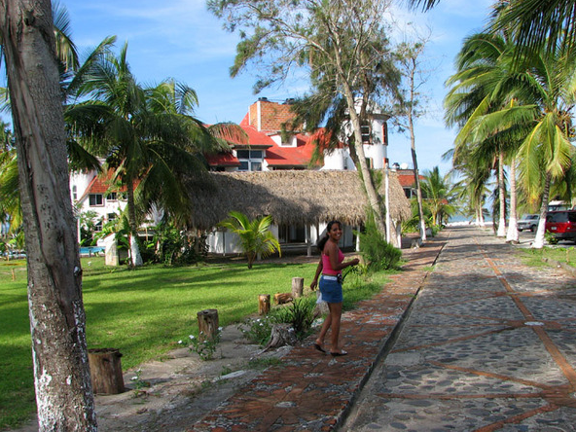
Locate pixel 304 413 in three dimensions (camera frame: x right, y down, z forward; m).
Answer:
(0.14, 1.69, 4.58)

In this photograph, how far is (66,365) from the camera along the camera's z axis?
130 inches

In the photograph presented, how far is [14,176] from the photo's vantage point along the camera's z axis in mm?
15678

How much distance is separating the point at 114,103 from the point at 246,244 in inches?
265

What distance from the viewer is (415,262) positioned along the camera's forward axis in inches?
776

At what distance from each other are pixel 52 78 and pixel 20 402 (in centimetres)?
365

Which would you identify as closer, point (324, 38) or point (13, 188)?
point (13, 188)

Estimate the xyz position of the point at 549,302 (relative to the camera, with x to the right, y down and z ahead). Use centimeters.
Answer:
(495, 163, 1007)

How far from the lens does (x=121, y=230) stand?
20.7 metres

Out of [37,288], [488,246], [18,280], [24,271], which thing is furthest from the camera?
[488,246]

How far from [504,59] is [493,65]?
378cm

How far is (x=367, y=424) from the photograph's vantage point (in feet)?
14.9

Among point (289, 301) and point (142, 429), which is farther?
point (289, 301)

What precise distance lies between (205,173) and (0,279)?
327 inches

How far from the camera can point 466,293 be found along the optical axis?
11691 millimetres

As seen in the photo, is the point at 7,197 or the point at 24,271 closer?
the point at 7,197

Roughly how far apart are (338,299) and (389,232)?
16688 mm

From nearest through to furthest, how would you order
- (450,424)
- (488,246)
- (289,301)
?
1. (450,424)
2. (289,301)
3. (488,246)

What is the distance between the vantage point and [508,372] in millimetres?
5699

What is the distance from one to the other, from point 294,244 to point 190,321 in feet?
61.9

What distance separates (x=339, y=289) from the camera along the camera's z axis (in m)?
6.43

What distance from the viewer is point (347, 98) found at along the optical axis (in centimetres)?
1990

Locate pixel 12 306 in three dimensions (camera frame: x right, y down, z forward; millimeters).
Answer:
(-6097, 2010, 11887)
